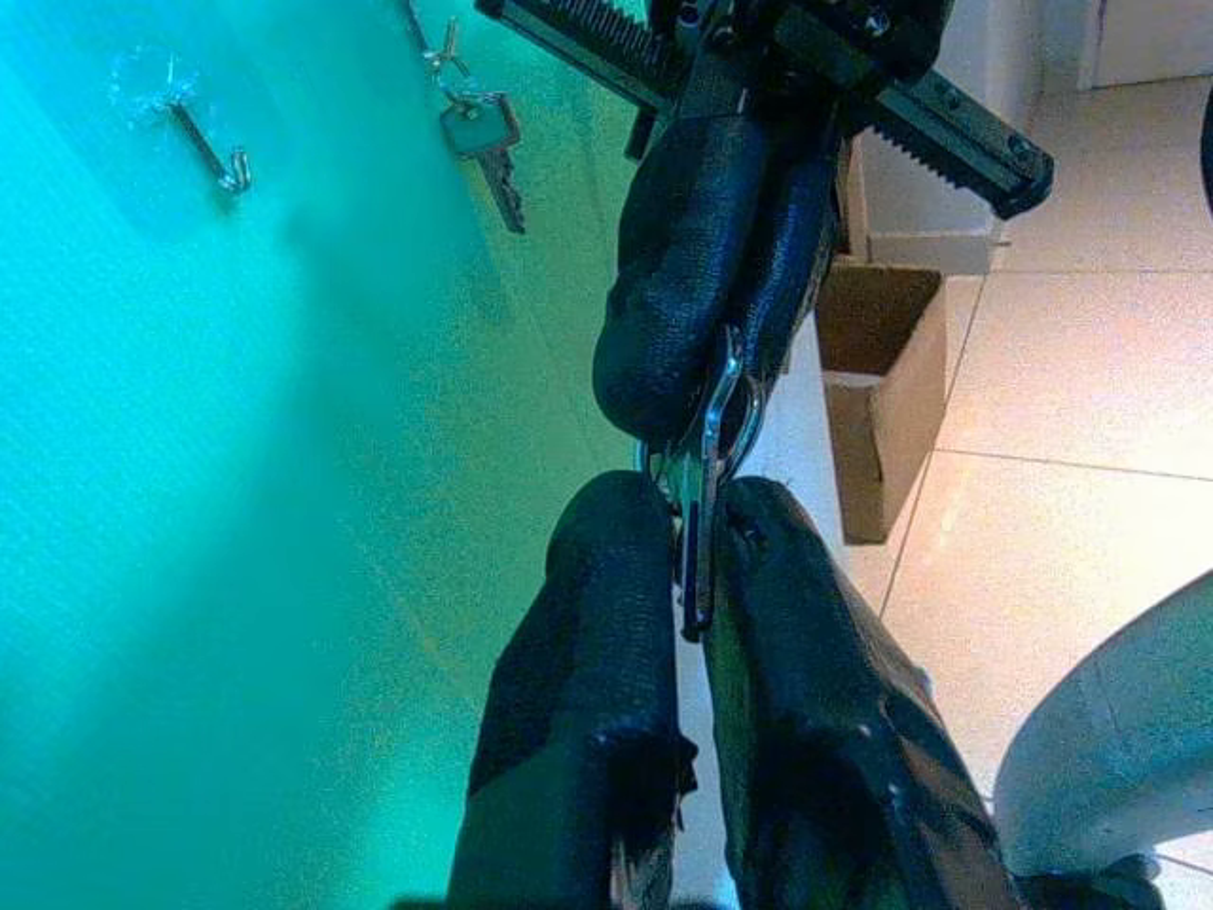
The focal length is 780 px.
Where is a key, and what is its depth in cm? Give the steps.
Location: (482, 131)
Endpoints: (465, 96), (522, 209)
Apparent span = √((522 - 465)² + (209 - 96)²) = 127 px
Actual span ≈ 4.2 cm
Distance from the camera = focal length · actual span / apparent span = 780 · 4.2 / 127 = 25.8 cm
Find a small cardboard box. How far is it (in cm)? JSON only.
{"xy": [882, 399], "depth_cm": 94.1}
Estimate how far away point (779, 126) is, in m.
0.131
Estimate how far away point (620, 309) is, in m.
0.116
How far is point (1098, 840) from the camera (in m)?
0.424
